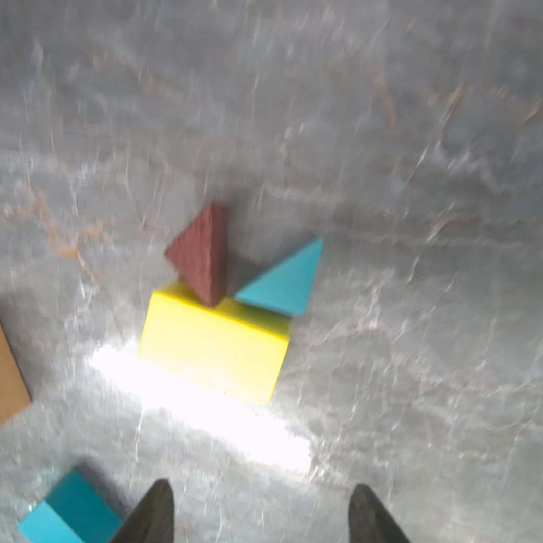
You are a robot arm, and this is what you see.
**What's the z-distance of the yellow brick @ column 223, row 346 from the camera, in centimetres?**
~14.6 cm

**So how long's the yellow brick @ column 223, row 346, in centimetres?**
~5.9 cm

